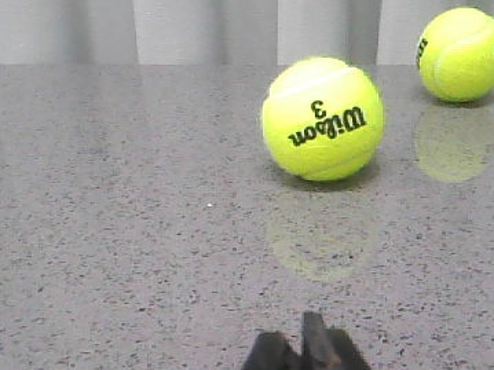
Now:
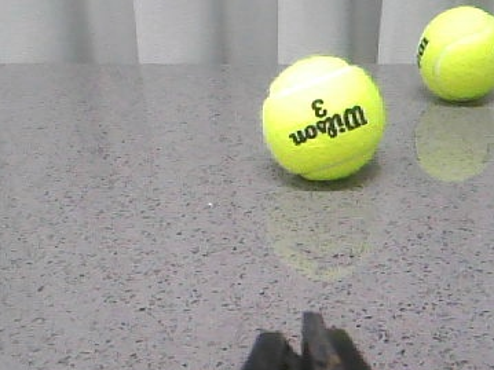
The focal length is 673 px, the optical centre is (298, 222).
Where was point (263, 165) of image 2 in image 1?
[263, 166]
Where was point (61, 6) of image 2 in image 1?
[61, 7]
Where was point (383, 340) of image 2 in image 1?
[382, 340]
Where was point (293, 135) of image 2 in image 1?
[293, 136]
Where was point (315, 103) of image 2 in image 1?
[315, 104]
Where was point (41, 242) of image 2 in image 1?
[42, 243]
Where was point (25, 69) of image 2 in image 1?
[25, 70]
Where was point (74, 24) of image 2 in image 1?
[74, 25]
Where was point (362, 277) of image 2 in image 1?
[361, 277]
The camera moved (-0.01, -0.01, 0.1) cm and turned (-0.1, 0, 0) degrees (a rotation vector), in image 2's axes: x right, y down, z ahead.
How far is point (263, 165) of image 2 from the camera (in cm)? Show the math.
Same point in image 1: (263, 166)
Lens distortion: small
Corrected for the turn = (263, 166) rotated by (0.1, 0, 0) degrees = (263, 165)
Disparity in x = 263 - 263 = 0 px, too small to triangulate
Depth ≈ 42.2 cm
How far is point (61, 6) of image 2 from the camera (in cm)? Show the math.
Same point in image 1: (61, 7)
Lens distortion: small
Corrected for the turn = (61, 7) rotated by (0.1, 0, 0) degrees = (61, 6)
Disparity in x = 61 - 61 = 0 px, too small to triangulate
Depth ≈ 65.5 cm
